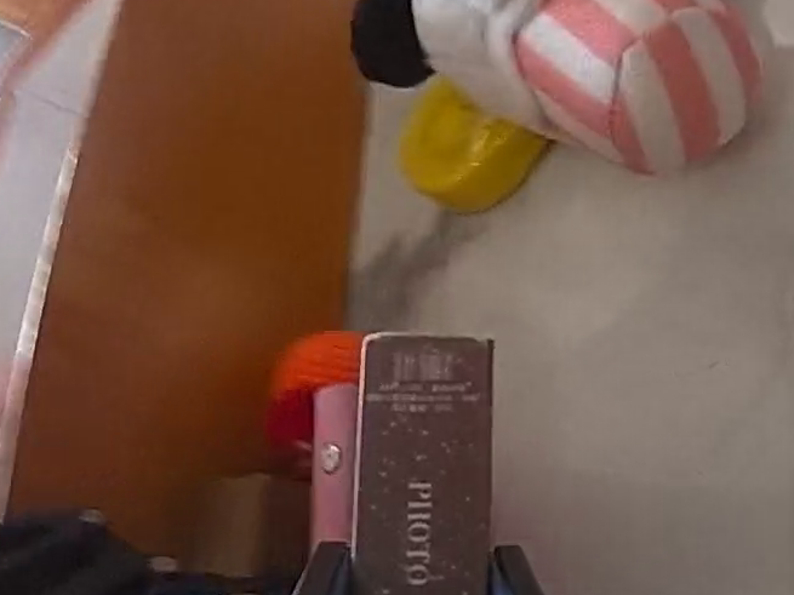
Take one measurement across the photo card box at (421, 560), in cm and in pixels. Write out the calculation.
Physical span ≈ 1.9 cm
Endpoints: (352, 560), (491, 560)
Span in pixels = 491 − 352 = 139 px
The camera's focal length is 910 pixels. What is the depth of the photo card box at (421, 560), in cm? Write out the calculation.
Distance from the camera = focal length × physical span / span in pixels = 910 × 1.9 / 139 = 12.4 cm
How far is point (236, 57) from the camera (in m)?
0.32
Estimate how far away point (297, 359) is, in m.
0.28
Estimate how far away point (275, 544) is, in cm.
23.0
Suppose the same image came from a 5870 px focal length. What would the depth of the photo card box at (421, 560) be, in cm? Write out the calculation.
Distance from the camera = focal length × physical span / span in pixels = 5870 × 1.9 / 139 = 80.2 cm
